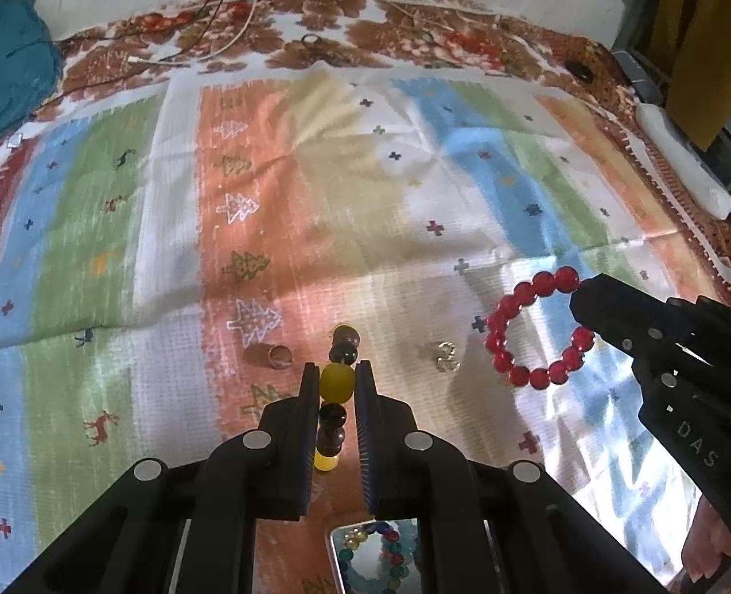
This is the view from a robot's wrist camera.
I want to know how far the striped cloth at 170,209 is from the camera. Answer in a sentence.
That's 0.311 meters.
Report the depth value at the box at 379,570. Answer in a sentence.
That's 0.191 meters.
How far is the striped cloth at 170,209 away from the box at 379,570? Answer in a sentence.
That's roughly 0.370 meters.
